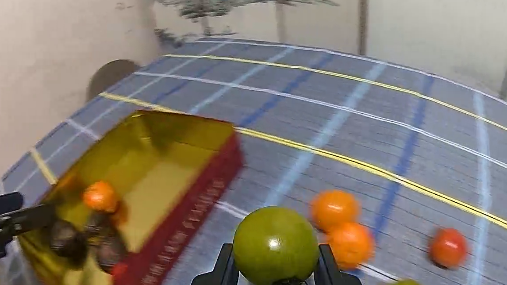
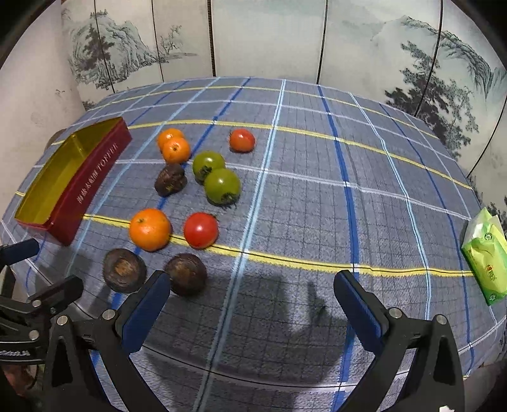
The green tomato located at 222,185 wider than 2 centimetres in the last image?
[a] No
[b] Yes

b

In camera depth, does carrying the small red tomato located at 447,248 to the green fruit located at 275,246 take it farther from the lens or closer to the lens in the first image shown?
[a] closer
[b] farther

a

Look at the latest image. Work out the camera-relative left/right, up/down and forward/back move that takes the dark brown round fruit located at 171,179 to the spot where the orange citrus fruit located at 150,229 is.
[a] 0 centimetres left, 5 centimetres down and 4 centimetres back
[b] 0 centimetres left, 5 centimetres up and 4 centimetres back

a

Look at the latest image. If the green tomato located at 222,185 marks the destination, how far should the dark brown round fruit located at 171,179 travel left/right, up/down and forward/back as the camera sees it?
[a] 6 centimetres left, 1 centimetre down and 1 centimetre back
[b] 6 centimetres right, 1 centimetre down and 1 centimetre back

b

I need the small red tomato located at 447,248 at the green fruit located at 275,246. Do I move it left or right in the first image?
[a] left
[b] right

a

